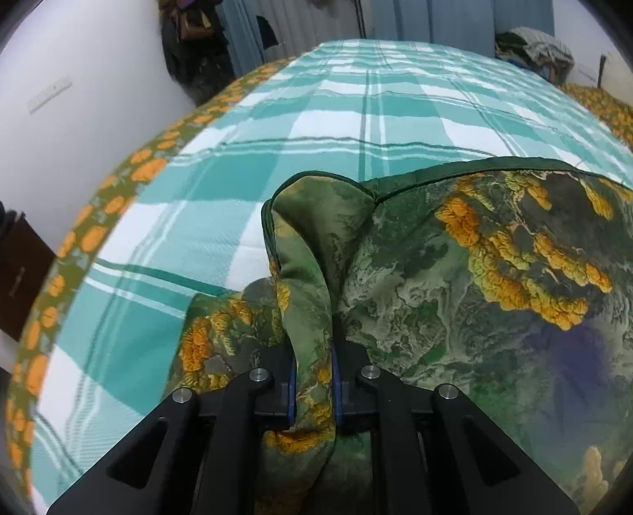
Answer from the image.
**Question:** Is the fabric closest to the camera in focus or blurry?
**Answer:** Mostly in focus

**Question:** depth from camera for the point at (455, 285)
**Answer:** It's about 9.5 centimeters away.

**Question:** closest to cam between the spot at (149, 202) and the spot at (233, 134)?
**Answer:** It looks like the spot at (149, 202) is nearer.

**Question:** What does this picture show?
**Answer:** A black two-jawed gripper is holding a green fabric item with yellow-orange flowers over a bed covered with a teal and white checked sheet.

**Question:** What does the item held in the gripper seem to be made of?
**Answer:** Soft printed fabric

**Question:** What distance is the spot at (397, 283) from the camera at?
**Answer:** Maybe 10.5 centimeters.

